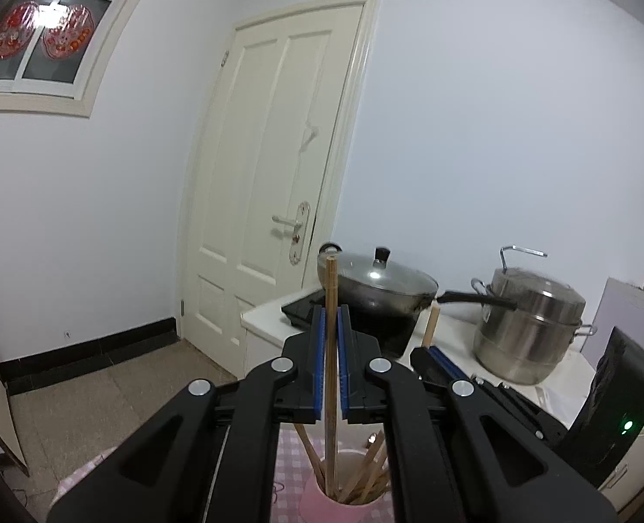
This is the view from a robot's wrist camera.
Query: Please verify whether the lens is less than 97 centimeters from the spot at (282, 323). (yes/no)
Result: Yes.
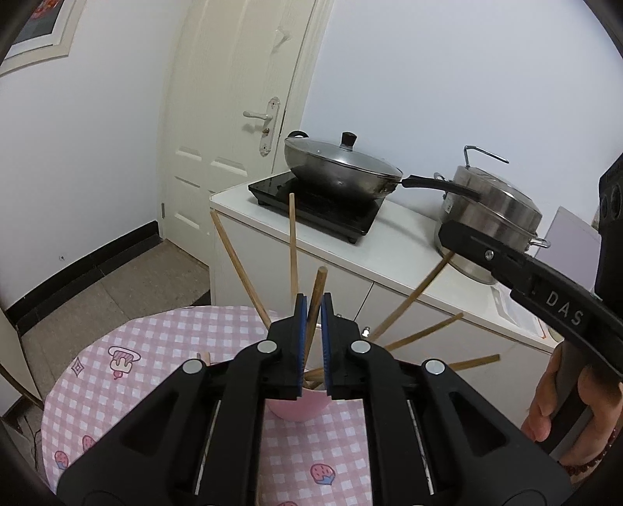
Query: Please verify whether the lens is less than 30 centimeters from the spot at (449, 197). (yes/no)
Result: No.
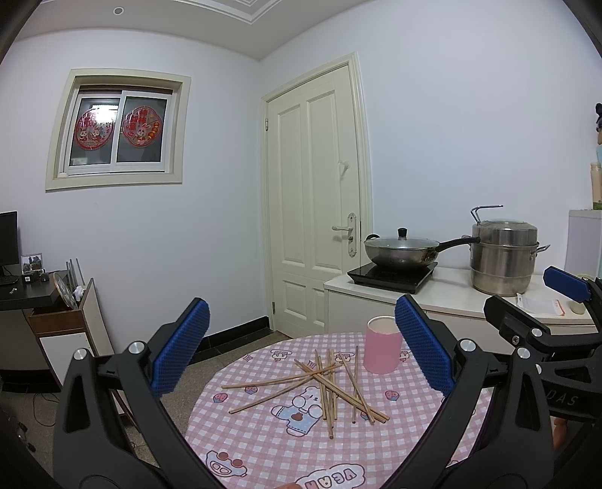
Query: Please verify whether the lens is less than 80 centimeters from the spot at (275, 192). (yes/no)
Result: No.
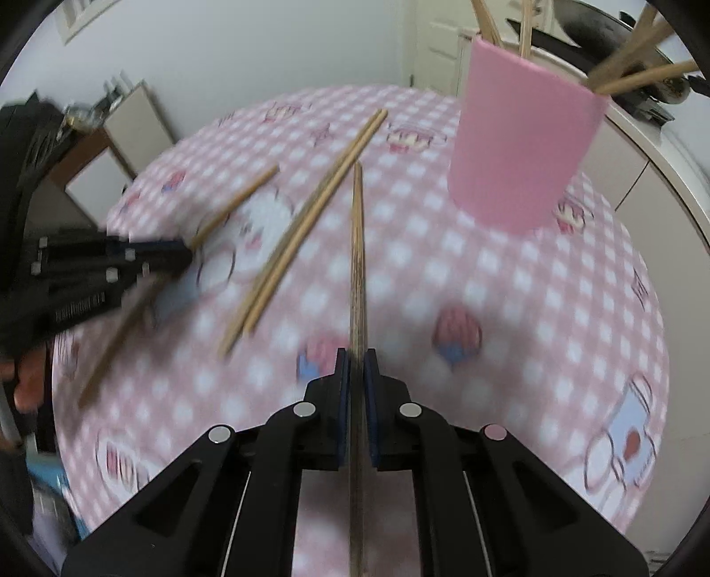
Query: Please verify whether the lens is less than 66 centimeters from the spot at (306, 56). (yes/no)
Result: No.
